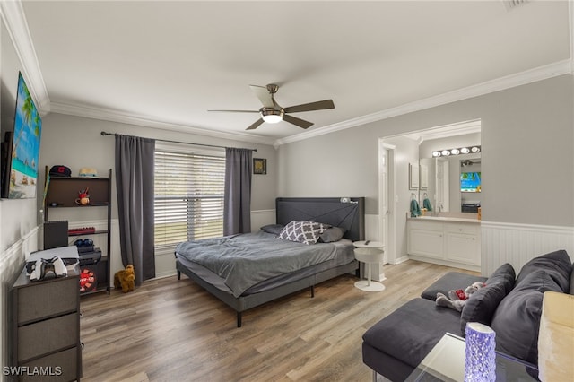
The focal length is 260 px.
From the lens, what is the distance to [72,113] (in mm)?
3508

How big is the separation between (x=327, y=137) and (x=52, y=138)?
414 cm

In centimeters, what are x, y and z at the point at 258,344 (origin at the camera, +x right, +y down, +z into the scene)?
(-26, 141, 235)

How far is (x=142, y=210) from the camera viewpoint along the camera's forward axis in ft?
13.0

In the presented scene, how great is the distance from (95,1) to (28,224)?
2.17 m

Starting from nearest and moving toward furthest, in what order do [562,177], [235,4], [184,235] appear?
[235,4] → [562,177] → [184,235]

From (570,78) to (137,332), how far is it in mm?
4886

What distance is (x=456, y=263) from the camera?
4.53m

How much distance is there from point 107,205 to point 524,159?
16.9ft

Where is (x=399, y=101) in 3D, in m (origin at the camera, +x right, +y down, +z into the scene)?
(1.52, -1.21, 3.47)

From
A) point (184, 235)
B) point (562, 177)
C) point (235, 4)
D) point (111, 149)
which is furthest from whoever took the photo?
point (184, 235)

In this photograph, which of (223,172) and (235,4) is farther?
(223,172)

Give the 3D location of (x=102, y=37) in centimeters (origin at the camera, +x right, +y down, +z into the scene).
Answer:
(-144, -120, 200)

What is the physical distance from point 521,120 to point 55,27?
170 inches

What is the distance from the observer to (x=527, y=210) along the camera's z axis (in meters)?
2.70

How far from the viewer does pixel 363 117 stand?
4.12m

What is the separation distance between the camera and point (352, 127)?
4.40m

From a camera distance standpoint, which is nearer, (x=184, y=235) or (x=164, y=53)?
(x=164, y=53)

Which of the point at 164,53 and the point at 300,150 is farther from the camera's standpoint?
the point at 300,150

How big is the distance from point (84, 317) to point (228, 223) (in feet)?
8.19

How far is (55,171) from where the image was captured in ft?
10.7

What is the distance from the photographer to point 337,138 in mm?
4641

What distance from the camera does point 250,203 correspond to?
210 inches
